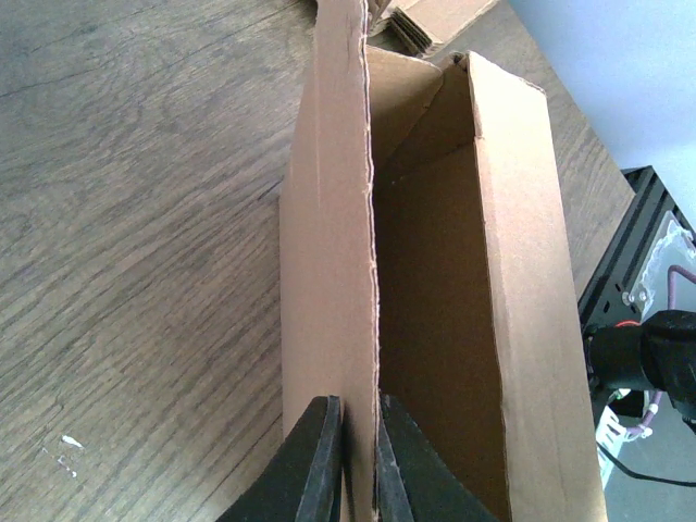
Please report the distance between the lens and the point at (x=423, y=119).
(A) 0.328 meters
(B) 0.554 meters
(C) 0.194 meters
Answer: (C)
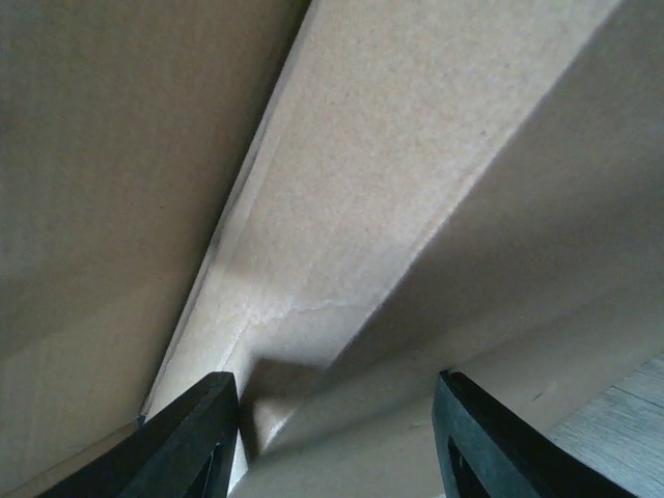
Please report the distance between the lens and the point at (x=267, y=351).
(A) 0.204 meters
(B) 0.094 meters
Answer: (B)
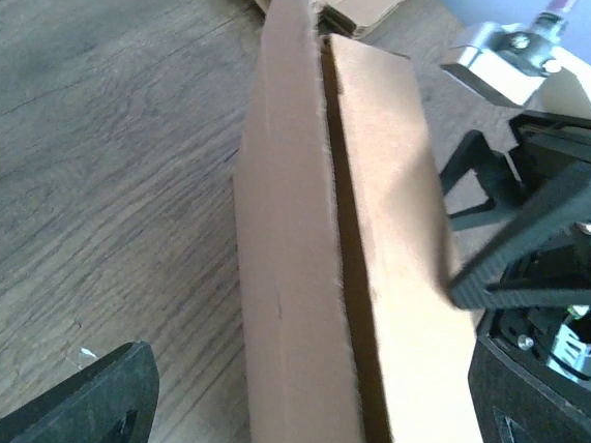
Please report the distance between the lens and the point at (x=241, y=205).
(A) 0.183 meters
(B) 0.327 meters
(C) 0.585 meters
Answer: (B)
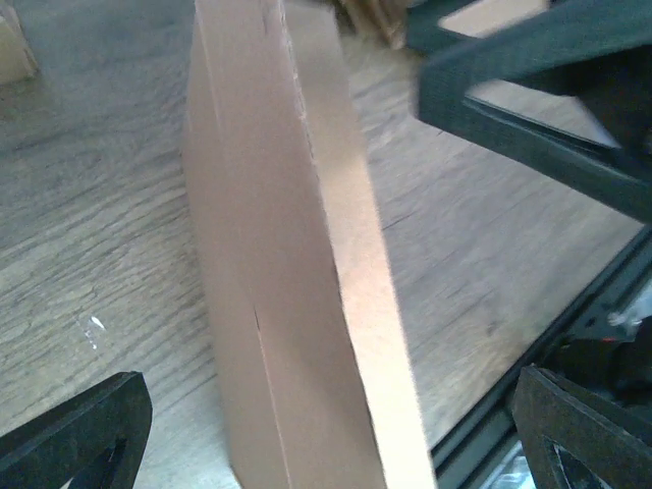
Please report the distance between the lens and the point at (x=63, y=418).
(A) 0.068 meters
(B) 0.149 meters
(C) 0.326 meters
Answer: (A)
